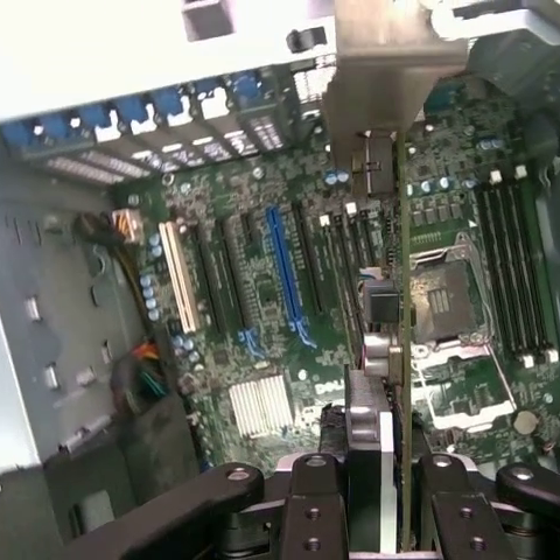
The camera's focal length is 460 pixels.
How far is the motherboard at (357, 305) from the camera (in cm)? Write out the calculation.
Actual size ≈ 30.5 cm
Opposite edges: (176, 355), (542, 255)
Apparent size = √((542 - 176)² + (355 - 255)²) = 379 px
Depth = focal length · actual size / apparent size = 460 · 30.5 / 379 = 37.0 cm
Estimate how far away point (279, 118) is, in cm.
28.1
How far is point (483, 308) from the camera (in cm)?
37.2
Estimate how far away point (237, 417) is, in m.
0.37
